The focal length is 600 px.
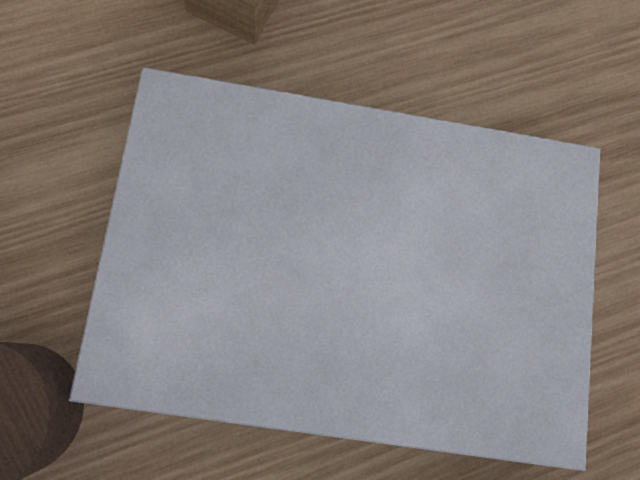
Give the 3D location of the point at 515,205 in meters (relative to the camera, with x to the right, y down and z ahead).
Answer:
(0.087, -0.015, 0.267)

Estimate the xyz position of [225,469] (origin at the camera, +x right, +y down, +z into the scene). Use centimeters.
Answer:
(-4.1, 10.0, 26.3)

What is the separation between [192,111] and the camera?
260 mm

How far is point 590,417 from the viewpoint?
284 mm

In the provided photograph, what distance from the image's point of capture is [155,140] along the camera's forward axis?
25.6 cm

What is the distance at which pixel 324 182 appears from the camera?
260 millimetres

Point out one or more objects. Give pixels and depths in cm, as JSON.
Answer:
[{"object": "box", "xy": [346, 274], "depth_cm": 25.3}]

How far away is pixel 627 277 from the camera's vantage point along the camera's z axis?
0.982 ft

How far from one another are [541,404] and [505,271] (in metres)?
0.057

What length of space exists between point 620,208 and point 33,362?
0.913 ft

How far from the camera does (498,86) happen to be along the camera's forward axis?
1.024ft

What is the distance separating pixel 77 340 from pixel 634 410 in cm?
26.0

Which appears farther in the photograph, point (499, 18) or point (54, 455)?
point (499, 18)

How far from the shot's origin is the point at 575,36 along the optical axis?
0.323 m

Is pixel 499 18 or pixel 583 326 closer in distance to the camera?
pixel 583 326

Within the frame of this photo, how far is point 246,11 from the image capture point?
27.5 centimetres

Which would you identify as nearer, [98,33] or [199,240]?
[199,240]

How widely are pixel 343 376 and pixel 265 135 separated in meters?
0.107
